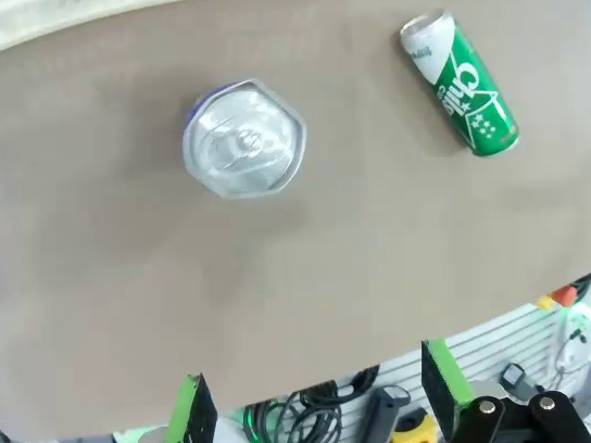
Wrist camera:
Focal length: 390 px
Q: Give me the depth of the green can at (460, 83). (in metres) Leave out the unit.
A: 0.295
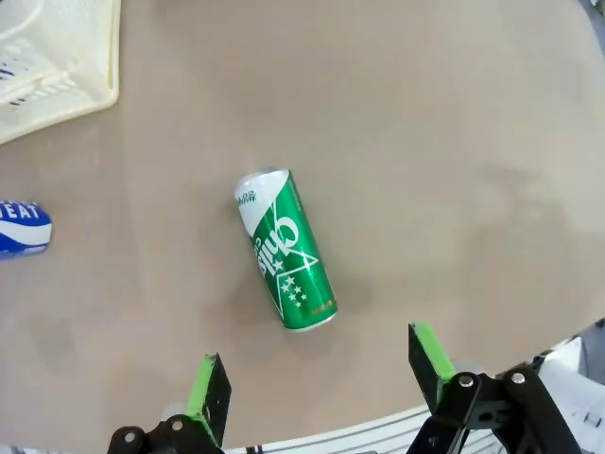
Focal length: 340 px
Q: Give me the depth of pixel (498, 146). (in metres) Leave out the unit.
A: 0.378
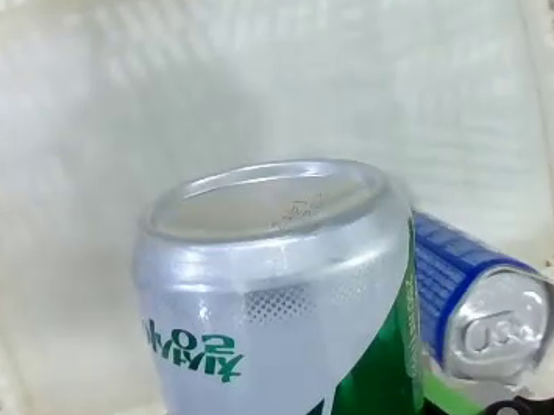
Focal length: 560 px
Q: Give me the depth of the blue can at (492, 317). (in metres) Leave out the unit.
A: 0.196
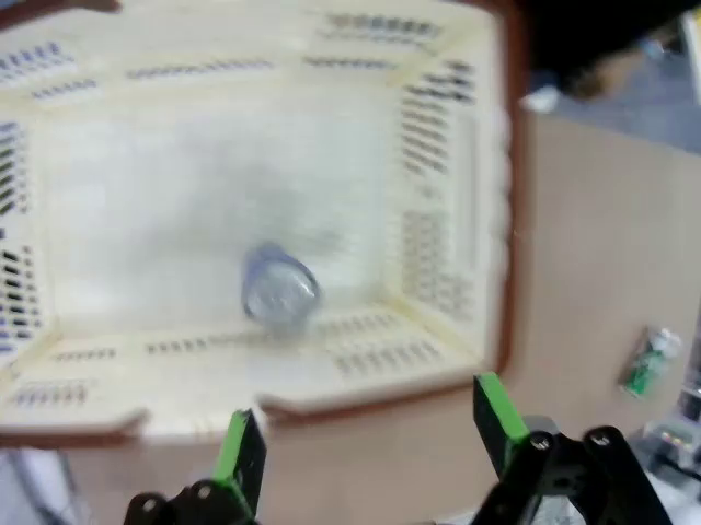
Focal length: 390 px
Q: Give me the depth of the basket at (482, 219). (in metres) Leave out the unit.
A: 0.251
